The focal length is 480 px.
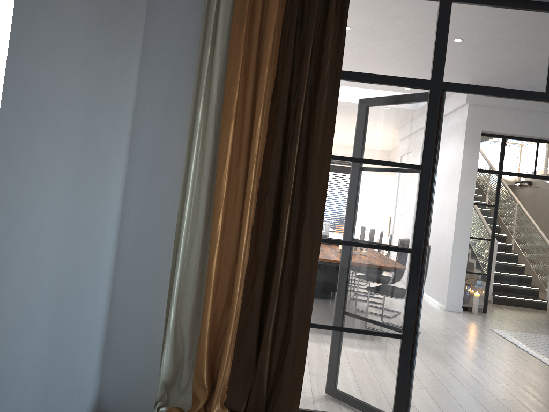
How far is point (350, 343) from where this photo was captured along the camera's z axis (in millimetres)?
2896

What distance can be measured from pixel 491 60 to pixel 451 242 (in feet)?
15.3

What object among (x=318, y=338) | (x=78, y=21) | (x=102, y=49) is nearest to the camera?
(x=78, y=21)

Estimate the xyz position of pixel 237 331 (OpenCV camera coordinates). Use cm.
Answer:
(-20, 76, 260)

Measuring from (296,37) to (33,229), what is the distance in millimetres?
1687

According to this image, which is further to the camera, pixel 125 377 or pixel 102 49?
pixel 125 377

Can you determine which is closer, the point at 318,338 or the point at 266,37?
the point at 266,37

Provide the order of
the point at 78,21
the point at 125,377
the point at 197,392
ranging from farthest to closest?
the point at 125,377 → the point at 197,392 → the point at 78,21

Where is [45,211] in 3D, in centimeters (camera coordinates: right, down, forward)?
(-90, 7, 187)

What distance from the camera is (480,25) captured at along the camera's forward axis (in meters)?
2.91

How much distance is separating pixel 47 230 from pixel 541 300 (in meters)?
8.42

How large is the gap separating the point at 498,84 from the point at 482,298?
194 inches

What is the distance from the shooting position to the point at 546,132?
7008mm

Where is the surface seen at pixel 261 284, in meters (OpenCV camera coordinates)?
(-0.07, 0.49, 2.58)

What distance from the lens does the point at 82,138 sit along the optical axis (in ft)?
6.94

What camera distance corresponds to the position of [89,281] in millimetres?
2388

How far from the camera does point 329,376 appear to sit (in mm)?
2897

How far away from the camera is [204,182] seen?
8.66 feet

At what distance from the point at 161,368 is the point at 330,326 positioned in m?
1.02

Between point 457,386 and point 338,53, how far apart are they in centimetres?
285

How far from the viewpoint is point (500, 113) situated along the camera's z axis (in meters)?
7.04

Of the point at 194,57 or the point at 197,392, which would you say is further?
the point at 194,57

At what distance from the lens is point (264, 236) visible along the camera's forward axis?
259 cm
